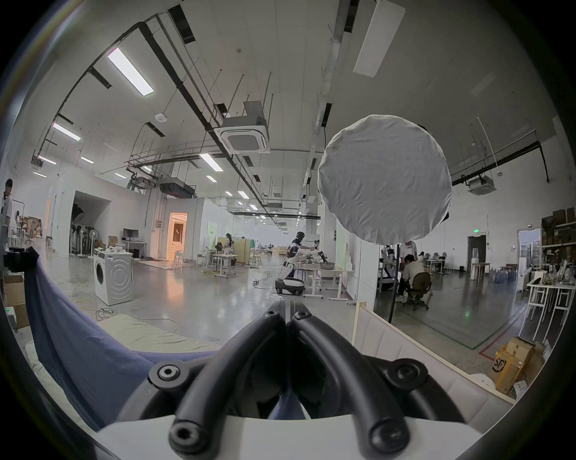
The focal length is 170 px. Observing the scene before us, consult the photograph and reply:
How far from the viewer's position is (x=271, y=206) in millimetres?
7834

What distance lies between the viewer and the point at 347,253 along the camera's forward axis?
12.178 feet

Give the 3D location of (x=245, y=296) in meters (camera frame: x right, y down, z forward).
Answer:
(-0.972, 1.508, 3.610)

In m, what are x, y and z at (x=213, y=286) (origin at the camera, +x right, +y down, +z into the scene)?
(-2.009, 1.500, 4.116)

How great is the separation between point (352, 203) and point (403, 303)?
3.524 meters

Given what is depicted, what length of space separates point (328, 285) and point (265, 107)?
5798 mm

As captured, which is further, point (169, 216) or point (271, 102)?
point (169, 216)

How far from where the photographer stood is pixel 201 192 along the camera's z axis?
7.434 m

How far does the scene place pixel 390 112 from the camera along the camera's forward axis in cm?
363.5

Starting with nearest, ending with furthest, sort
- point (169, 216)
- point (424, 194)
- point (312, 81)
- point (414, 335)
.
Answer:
point (424, 194)
point (414, 335)
point (312, 81)
point (169, 216)

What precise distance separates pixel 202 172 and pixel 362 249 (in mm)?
7854

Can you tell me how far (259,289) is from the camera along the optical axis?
427.9 cm

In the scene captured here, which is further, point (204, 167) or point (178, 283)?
point (204, 167)

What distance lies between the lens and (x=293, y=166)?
7.582 meters

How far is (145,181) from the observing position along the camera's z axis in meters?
5.463

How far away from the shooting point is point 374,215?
0.983 m

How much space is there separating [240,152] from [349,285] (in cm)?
410.8

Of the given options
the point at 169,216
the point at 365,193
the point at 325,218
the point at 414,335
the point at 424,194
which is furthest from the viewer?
the point at 169,216

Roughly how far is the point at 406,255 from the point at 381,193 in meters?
3.414

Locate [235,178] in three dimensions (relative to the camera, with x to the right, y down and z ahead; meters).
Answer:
(-2.547, -2.479, 7.754)

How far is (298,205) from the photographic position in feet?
26.789

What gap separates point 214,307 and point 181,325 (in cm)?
92.8

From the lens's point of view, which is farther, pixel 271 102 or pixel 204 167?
pixel 204 167
